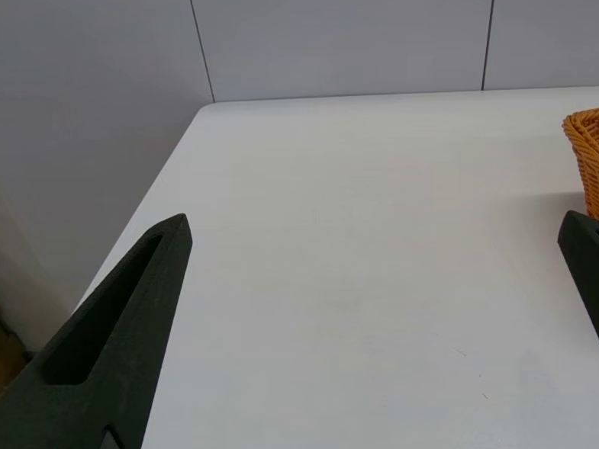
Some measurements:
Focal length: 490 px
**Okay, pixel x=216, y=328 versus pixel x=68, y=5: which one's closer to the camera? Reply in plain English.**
When pixel x=216, y=328 and pixel x=68, y=5 are compared by distance to the camera, the closer is pixel x=216, y=328.

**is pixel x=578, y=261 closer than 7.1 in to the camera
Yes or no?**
Yes

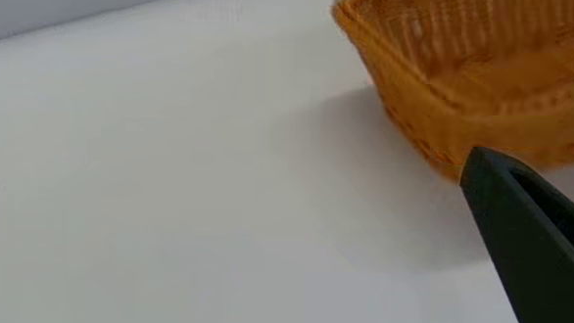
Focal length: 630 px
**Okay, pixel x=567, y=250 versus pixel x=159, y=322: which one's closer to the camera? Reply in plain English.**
When pixel x=567, y=250 and pixel x=159, y=322 are compared by distance to the camera, the closer is pixel x=567, y=250.

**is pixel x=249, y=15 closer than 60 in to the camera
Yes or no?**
Yes

